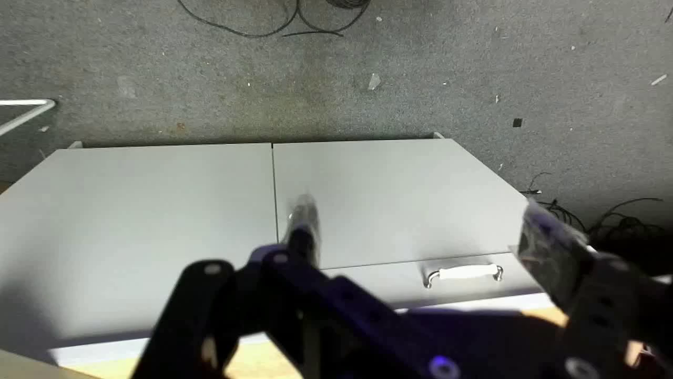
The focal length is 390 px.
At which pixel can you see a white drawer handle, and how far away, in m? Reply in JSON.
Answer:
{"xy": [468, 271], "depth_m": 0.609}

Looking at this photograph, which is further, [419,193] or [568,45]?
[568,45]

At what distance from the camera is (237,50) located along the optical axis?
3.467 feet

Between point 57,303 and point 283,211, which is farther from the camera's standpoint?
point 283,211

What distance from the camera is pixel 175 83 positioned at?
3.503 feet

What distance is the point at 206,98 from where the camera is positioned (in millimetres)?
1097

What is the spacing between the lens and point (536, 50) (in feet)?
3.984

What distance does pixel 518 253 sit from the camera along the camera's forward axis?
163mm

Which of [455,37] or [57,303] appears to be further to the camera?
[455,37]

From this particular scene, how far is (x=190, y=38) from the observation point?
1024 mm

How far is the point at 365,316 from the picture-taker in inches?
3.35

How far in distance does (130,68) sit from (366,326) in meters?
1.160

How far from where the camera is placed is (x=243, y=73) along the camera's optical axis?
42.76 inches

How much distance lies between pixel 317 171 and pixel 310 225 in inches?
31.08

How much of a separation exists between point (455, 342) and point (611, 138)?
5.521ft

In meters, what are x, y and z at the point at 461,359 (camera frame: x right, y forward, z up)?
(0.023, 0.072, -0.031)

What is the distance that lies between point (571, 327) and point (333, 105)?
1132 mm

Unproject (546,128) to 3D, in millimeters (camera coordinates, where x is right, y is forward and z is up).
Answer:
(727, 1355, 217)
